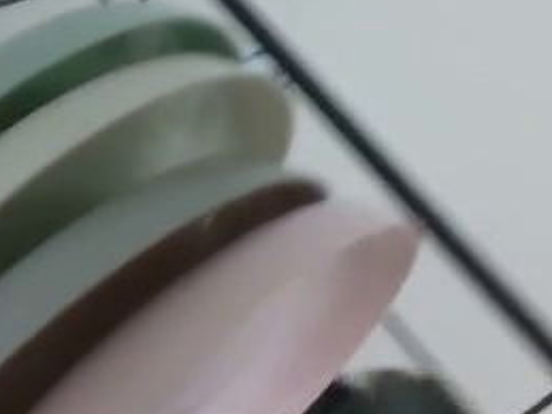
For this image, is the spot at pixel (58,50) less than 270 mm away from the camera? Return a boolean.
False
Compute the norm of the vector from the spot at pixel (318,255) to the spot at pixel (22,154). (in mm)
87 mm
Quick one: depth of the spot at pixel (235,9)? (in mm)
522 mm
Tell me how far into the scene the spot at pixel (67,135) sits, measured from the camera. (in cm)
33.9 cm
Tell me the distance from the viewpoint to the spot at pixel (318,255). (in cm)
36.5 cm
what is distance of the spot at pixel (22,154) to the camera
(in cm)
33.8 cm
